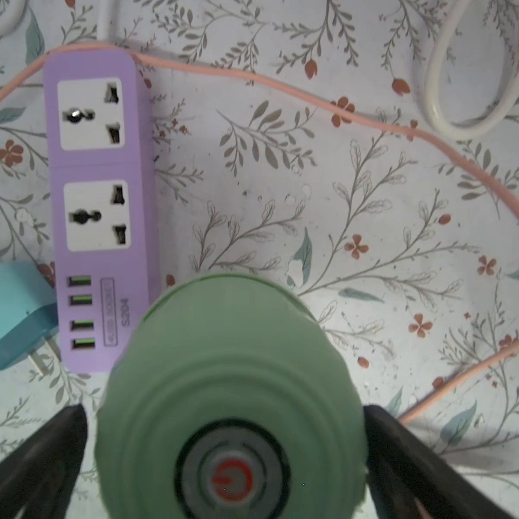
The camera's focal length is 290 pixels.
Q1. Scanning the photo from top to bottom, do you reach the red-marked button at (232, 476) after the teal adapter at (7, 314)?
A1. yes

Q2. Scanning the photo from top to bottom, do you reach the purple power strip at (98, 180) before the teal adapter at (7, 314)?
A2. yes

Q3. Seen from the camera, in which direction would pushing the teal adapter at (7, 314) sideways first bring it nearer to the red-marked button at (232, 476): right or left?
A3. right

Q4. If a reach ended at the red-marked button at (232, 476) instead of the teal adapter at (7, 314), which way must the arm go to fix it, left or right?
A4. left

